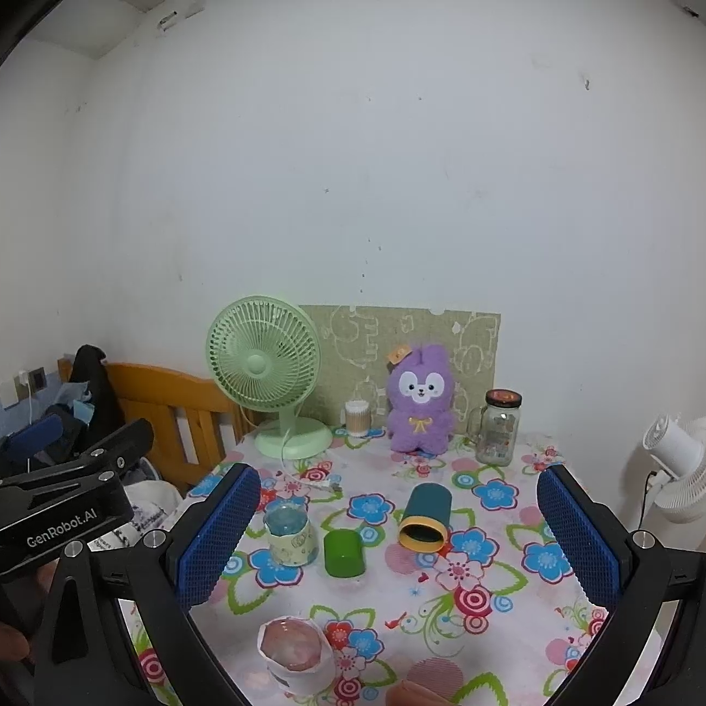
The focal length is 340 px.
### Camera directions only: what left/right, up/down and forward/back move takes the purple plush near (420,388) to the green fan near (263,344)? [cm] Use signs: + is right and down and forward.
-27.1, -7.9, -13.7

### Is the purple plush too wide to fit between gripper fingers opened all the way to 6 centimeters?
yes

